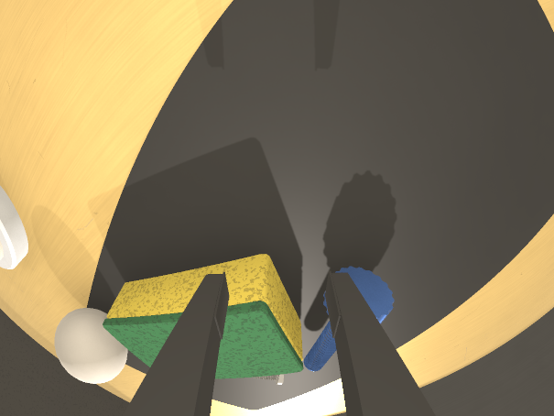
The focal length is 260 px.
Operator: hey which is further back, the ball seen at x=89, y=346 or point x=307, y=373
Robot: Point x=307, y=373
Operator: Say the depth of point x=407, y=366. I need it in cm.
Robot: 23.2 cm
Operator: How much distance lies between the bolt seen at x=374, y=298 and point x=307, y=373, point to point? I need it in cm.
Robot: 15.2 cm
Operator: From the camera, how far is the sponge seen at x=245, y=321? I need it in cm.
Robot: 11.4 cm
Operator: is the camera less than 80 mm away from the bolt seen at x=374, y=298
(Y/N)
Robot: N
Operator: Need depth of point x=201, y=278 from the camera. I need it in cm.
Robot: 14.0 cm
